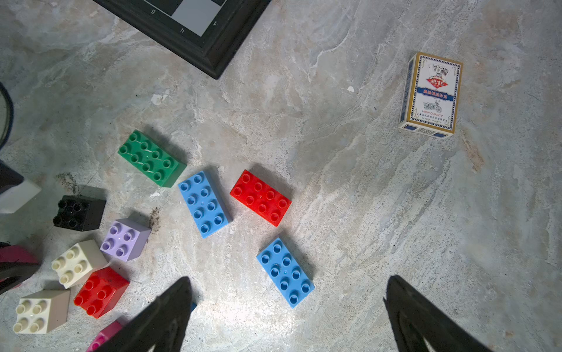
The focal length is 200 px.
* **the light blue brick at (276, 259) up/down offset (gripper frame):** 8.2cm down
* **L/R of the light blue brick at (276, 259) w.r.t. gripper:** Left
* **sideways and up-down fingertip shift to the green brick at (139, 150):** 16.6cm to the left, then 1.1cm up
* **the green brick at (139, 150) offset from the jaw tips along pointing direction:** 14.4cm
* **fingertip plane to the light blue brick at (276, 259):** 8.7cm
